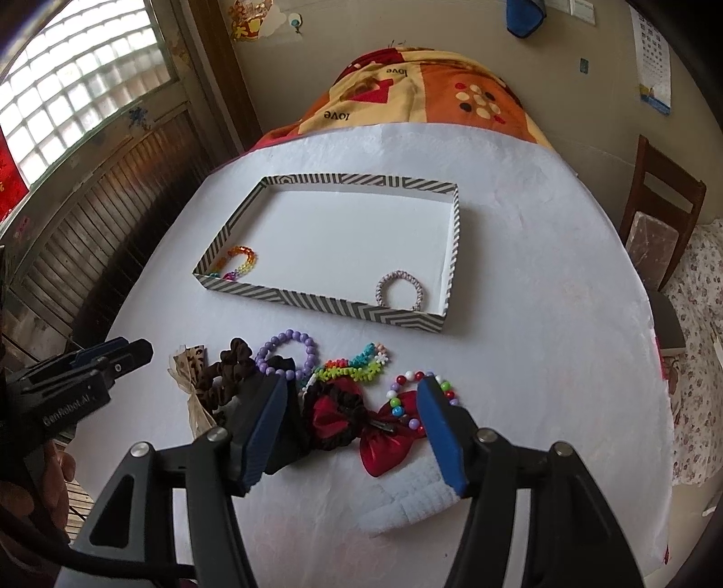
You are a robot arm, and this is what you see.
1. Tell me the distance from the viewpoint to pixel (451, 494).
roughly 16.1 centimeters
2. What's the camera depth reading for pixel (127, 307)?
roughly 38.2 centimeters
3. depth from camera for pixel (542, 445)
roughly 19.1 centimeters
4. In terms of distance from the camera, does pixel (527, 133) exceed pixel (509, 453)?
yes
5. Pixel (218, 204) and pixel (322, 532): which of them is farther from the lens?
pixel (218, 204)
